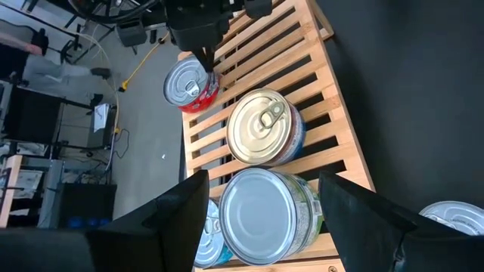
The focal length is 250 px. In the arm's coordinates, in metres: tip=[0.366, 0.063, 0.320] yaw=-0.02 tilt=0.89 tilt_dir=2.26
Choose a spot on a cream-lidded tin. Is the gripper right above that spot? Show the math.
Cream-lidded tin: at (264, 126)
Going straight down, the gripper lands at: (394, 200)
Gap right in the image ≈ -0.078 m
Gap up in the image ≈ 0.073 m
Image right, in the arm's axes = (cos(yaw), sin(yaw)) = (cos(-0.02), sin(-0.02)) = (1.000, -0.020)
Image up, in the arm's axes = (-sin(yaw), cos(yaw)) = (0.020, 1.000)
Move = gap right * image right + gap up * image up = -0.078 * (1.000, -0.020) + 0.073 * (0.020, 1.000) = (-0.077, 0.075) m
New position = tip + move = (0.366, 0.063) + (-0.077, 0.075) = (0.289, 0.138) m
Distance to move = sqrt((-0.077)^2 + 0.075^2) = 0.107 m
Lined up (within 0.02 m)? 0.107 >= 0.02, so no
